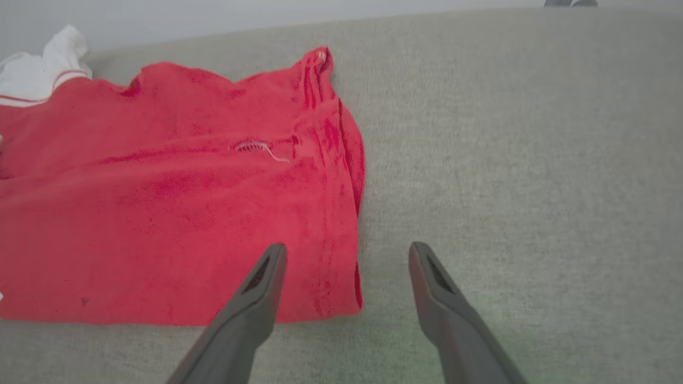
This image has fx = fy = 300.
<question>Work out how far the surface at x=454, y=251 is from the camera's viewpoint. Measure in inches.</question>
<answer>6.6 inches</answer>
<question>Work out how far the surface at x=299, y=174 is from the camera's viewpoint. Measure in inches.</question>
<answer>7.4 inches</answer>
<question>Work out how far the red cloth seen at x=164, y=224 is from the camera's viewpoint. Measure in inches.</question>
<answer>7.5 inches</answer>
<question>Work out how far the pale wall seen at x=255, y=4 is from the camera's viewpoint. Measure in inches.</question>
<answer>17.8 inches</answer>
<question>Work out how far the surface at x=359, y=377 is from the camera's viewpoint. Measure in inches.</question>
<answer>5.8 inches</answer>
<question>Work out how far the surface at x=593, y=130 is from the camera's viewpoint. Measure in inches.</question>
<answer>7.8 inches</answer>
